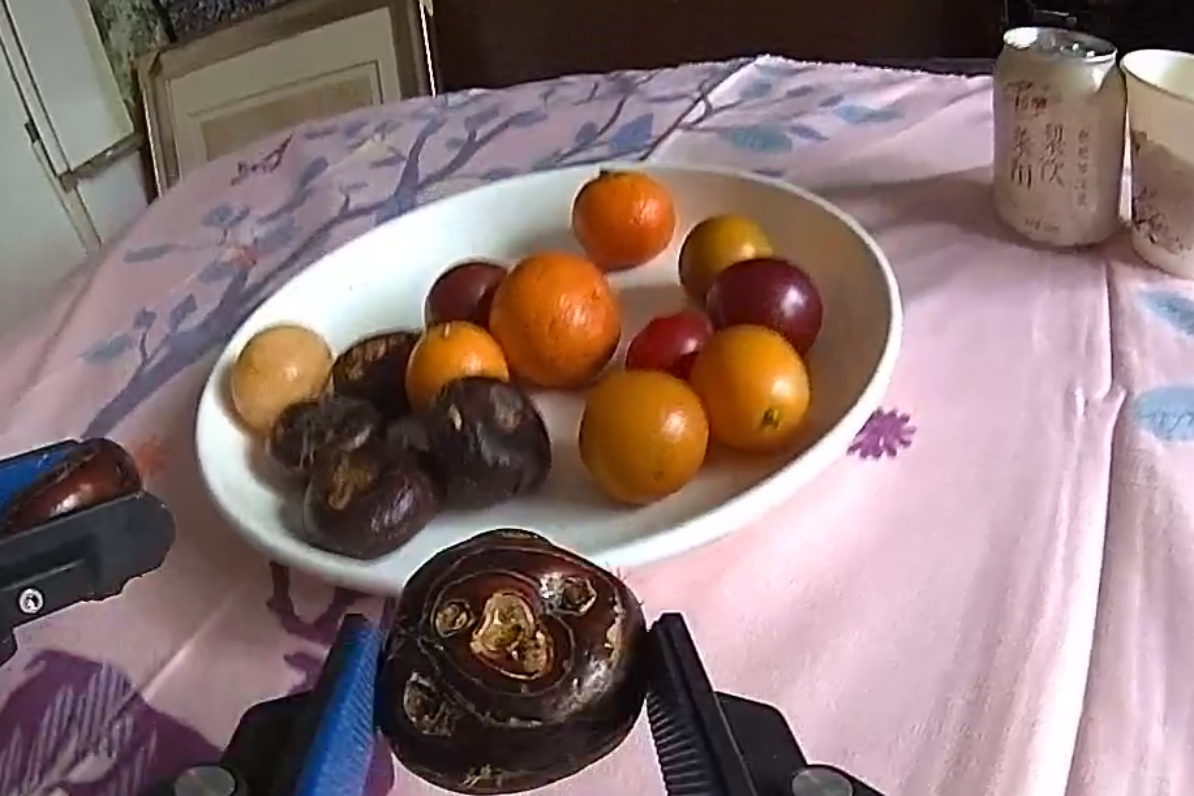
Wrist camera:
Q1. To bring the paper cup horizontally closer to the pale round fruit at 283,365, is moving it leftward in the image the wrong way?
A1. no

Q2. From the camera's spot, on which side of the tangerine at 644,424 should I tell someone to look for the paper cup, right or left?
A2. right

